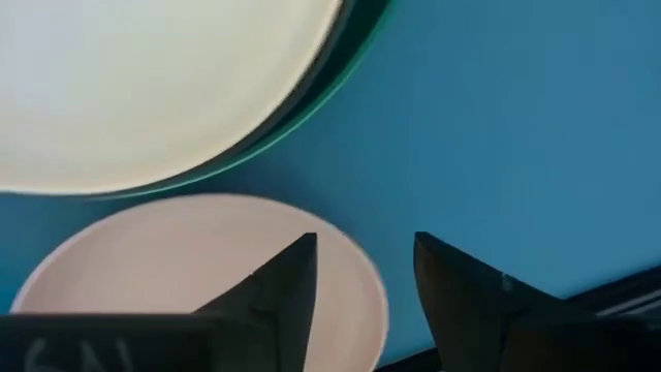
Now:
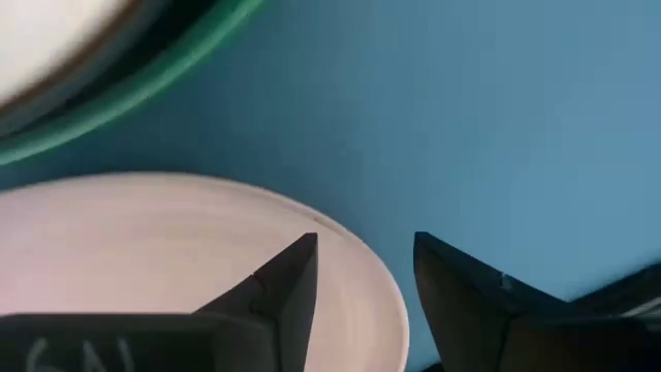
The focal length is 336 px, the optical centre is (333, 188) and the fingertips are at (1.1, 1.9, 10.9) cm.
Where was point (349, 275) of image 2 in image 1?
[343, 275]
